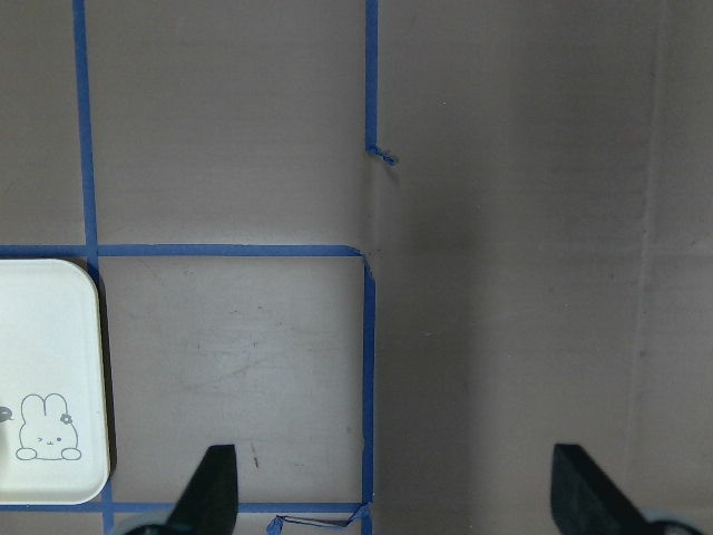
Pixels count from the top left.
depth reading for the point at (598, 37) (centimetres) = 42.7
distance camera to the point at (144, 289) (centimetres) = 44.9
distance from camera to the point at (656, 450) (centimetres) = 47.4
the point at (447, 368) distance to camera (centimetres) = 46.2
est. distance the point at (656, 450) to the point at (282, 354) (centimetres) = 35.4
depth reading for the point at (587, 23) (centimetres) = 42.6
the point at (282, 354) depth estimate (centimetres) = 45.8
